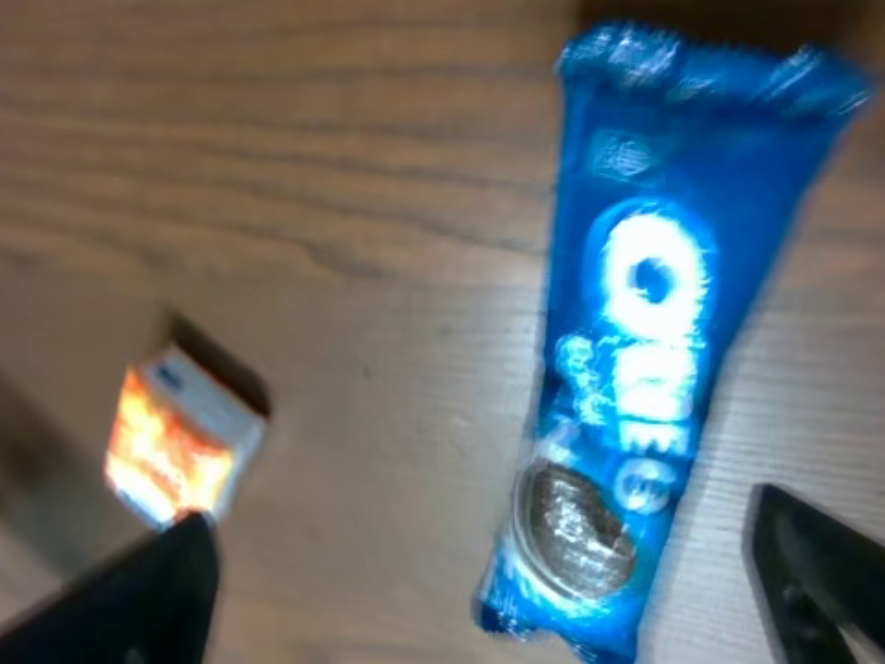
I'm teleoperating. How do I nudge the gripper in its own frame to get to the blue Oreo packet at 701,126, in inches? Answer: 1.9 in to the right / 2.3 in up / 2.4 in forward
